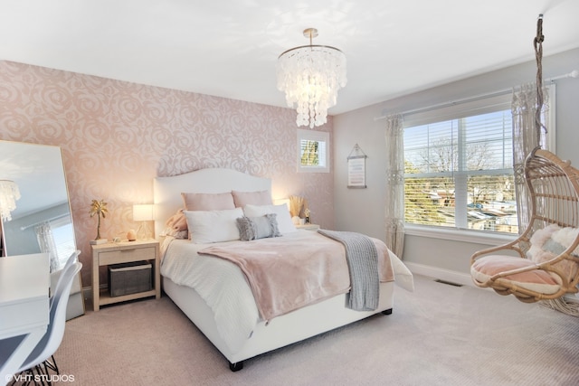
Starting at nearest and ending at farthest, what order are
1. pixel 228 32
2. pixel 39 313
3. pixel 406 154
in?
pixel 39 313, pixel 228 32, pixel 406 154

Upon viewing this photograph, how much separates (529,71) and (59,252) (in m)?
5.08

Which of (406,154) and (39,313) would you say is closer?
(39,313)

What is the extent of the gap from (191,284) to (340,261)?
124cm

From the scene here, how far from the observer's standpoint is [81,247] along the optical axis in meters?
3.47

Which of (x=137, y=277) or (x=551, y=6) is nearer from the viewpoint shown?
(x=551, y=6)

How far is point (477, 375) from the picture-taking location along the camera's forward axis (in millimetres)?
1989

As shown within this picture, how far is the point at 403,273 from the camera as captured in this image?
2.92 metres

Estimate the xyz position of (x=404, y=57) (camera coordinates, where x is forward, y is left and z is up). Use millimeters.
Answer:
(3141, -1146, 1348)

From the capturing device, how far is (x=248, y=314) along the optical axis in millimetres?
2029

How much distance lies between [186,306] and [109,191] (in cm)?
174

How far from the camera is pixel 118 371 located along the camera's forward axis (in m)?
2.08

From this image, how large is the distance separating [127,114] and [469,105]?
13.3ft

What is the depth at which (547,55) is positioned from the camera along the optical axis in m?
3.17

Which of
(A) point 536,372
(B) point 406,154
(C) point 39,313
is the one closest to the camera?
(C) point 39,313

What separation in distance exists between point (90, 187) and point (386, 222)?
12.5 ft

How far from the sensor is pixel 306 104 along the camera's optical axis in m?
2.50

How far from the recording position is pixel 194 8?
7.39 ft

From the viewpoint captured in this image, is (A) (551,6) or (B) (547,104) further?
(B) (547,104)

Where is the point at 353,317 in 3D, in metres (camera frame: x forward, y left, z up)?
(2.67, -0.54, -1.06)

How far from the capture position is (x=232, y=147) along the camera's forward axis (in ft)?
14.9

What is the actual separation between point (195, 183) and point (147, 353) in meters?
2.19

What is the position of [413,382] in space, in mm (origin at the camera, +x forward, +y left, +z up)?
(1926, -758, -1157)
